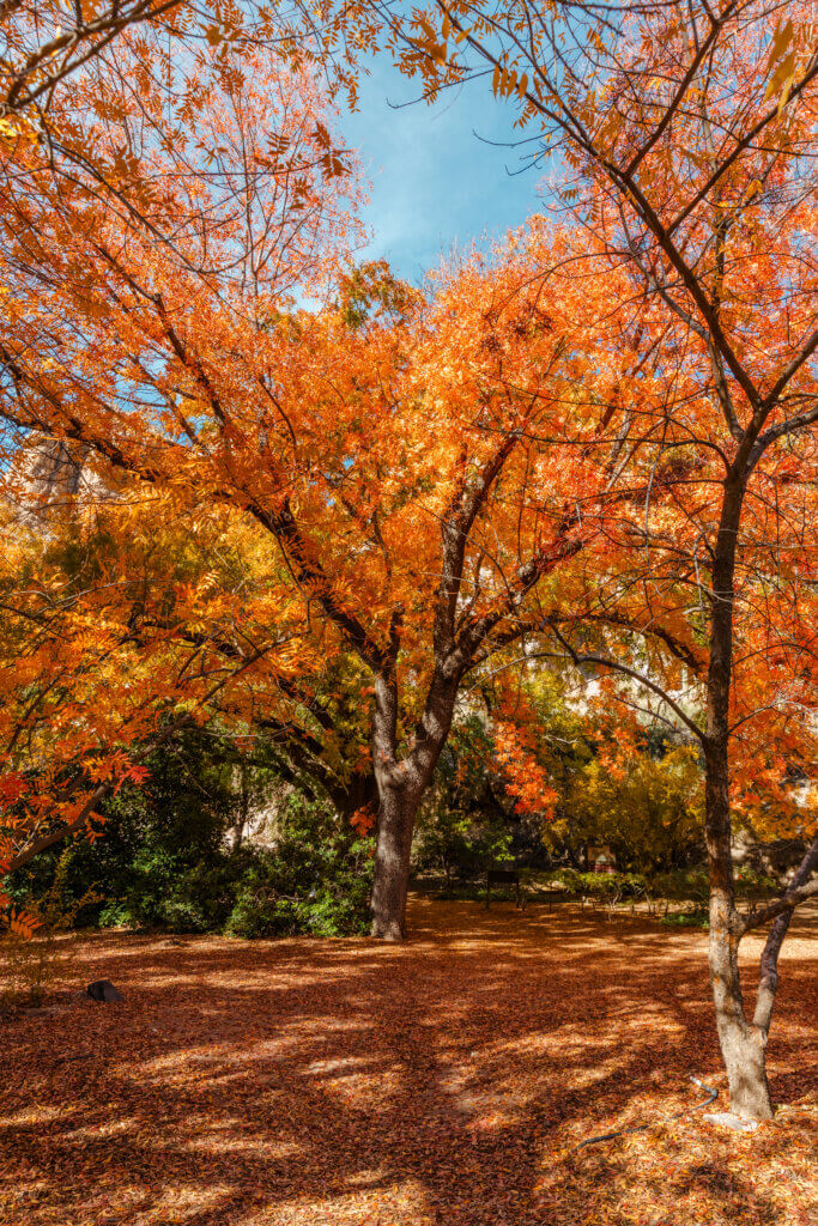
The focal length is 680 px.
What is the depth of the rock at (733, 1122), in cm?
350.6
